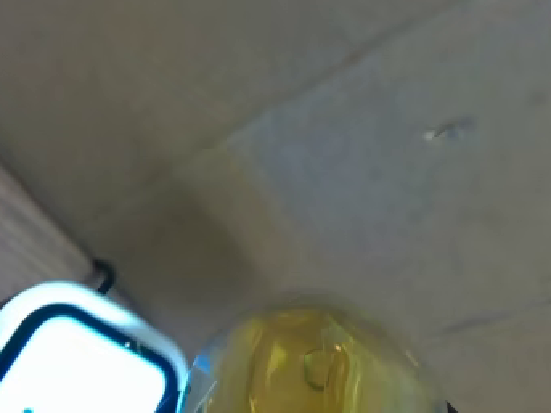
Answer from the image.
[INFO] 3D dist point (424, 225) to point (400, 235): 1.3 cm
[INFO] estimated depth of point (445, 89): 20.3 cm
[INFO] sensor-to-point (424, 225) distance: 23.6 cm
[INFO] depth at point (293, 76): 22.7 cm
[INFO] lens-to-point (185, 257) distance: 30.7 cm
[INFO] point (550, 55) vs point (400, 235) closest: point (550, 55)
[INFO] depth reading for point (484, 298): 24.2 cm
